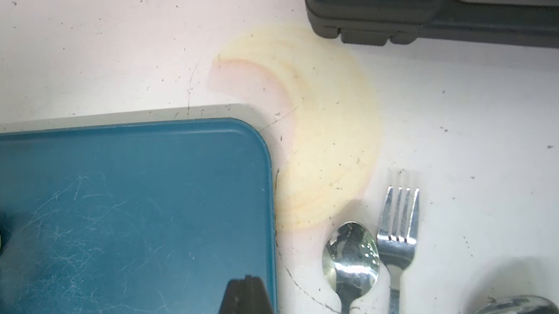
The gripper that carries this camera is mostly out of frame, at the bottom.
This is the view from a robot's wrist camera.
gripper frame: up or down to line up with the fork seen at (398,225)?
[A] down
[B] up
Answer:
A
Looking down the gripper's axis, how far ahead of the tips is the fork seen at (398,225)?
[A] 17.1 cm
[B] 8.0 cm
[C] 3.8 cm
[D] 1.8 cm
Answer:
B
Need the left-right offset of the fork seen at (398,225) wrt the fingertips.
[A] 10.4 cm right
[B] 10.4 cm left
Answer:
A
